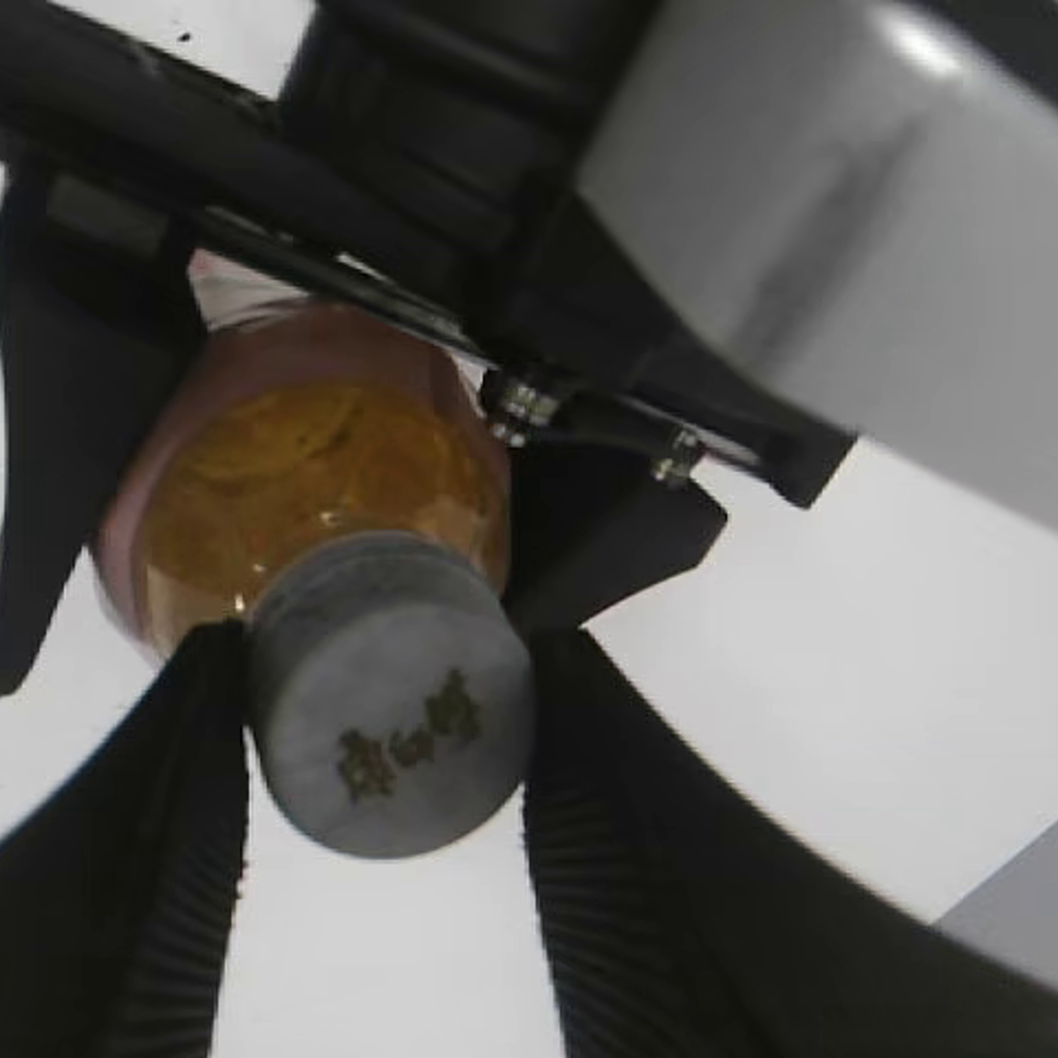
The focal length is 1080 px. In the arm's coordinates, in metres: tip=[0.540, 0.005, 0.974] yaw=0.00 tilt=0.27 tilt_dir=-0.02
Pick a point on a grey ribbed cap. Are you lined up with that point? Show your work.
Grey ribbed cap: at (389, 719)
Spot straight below the gripper: (394, 715)
Offset right in the picture ≈ -0.005 m
Offset up in the picture ≈ 0.011 m
Picture right, in the arm's axes = (cos(yaw), sin(yaw)) = (cos(0.00), sin(0.00)) = (1.000, 0.000)
Picture up, in the arm's axes = (-sin(yaw), cos(yaw)) = (0.000, 1.000)
Move = offset right × picture right + offset up × picture up = -0.005 × (1.000, 0.000) + 0.011 × (0.000, 1.000) = (-0.005, 0.011) m
Target = tip + move = (0.540, 0.005) + (-0.005, 0.011) = (0.535, 0.016) m
Distance to move = √((-0.005)² + 0.011²) = 0.012 m
Lined up (within 0.02 m)? 0.012 < 0.02, so yes
